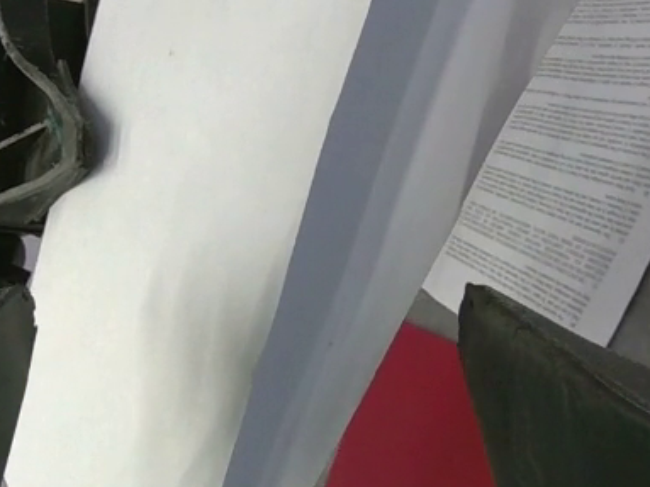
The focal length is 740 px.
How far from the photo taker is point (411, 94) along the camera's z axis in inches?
5.01

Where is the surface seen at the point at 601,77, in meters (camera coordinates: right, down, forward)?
(0.183, -0.112, 0.506)

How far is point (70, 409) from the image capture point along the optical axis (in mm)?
209

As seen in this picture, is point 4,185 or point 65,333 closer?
point 65,333

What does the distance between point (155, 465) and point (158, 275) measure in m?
0.044

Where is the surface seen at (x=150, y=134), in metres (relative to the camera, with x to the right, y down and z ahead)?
(-0.047, -0.029, 0.191)

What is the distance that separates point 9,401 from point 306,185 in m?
0.067

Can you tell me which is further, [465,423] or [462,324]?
[465,423]

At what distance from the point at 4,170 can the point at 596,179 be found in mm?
359

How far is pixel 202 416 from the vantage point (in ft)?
0.500

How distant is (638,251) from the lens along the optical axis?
42.5cm

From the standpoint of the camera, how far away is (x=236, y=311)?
0.147 m

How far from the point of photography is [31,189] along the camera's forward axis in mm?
231

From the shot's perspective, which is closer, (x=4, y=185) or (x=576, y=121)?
(x=4, y=185)

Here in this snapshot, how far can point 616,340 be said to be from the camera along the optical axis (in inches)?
16.44

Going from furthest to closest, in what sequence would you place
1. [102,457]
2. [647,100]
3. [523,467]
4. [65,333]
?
[647,100]
[65,333]
[102,457]
[523,467]

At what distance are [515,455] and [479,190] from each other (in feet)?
1.563

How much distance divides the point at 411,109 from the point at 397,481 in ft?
1.503

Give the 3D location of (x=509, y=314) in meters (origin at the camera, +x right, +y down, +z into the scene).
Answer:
(0.030, 0.012, 0.125)

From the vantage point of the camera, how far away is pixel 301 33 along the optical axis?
0.138 meters

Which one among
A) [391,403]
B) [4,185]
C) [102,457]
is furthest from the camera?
[391,403]

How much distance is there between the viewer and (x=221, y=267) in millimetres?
153

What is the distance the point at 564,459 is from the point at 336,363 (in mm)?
51
